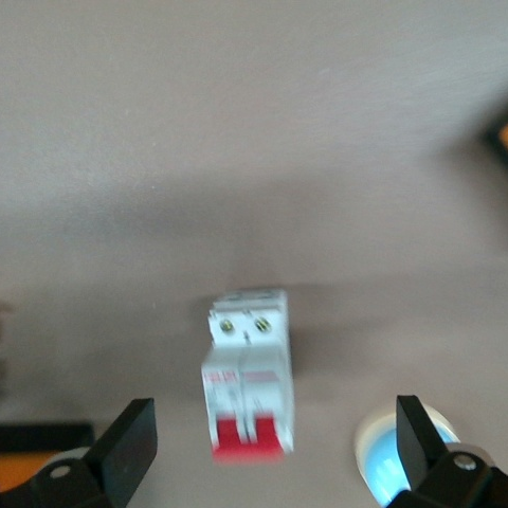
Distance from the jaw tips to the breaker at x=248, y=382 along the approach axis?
2 cm

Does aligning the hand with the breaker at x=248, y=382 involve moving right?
no

